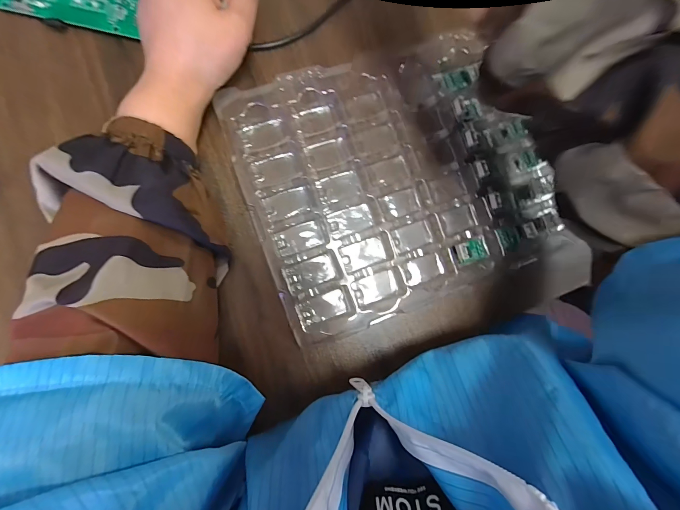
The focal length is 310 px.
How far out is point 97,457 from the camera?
14.8cm

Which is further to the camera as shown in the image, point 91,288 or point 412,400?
point 412,400

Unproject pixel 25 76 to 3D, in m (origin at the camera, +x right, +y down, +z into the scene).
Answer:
(-0.238, -0.135, 0.234)

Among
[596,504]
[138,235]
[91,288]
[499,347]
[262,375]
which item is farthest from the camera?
[262,375]

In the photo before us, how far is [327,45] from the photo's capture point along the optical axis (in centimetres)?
26.7

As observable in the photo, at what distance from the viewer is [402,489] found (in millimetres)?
173

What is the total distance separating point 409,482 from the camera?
17.6cm

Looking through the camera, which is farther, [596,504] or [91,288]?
[91,288]

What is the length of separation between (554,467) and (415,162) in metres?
0.214

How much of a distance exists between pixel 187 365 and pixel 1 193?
19.3 centimetres

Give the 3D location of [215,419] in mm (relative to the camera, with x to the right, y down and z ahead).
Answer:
(-86, 113, 214)

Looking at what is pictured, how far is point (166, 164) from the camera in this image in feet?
0.624

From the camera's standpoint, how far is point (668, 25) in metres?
0.138

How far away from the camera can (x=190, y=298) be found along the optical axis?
0.681 ft

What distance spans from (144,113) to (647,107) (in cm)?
27.8

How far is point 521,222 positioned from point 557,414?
168 mm

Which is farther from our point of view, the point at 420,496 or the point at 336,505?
the point at 420,496

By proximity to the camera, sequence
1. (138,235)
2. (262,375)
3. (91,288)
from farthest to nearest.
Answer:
(262,375) → (138,235) → (91,288)

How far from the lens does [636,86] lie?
0.152 m

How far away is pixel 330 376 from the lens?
0.254 m

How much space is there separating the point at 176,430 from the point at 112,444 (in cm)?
3.3

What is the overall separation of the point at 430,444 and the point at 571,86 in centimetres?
19.3

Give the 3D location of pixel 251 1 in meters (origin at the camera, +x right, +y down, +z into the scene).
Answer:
(-0.064, -0.184, 0.224)
